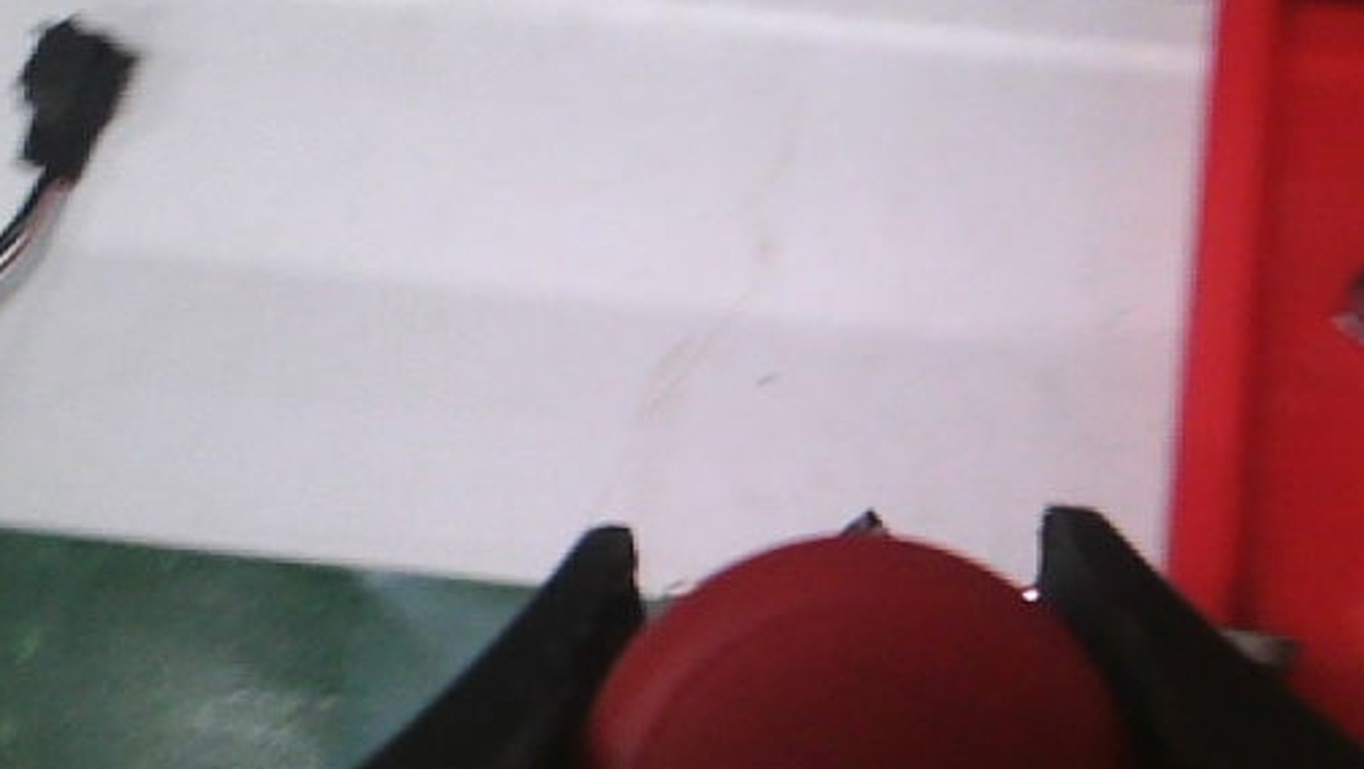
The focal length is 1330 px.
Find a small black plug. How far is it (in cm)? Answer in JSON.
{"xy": [77, 71], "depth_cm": 35.0}
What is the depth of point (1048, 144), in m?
0.34
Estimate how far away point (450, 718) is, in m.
0.08
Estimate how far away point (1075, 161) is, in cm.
34.0
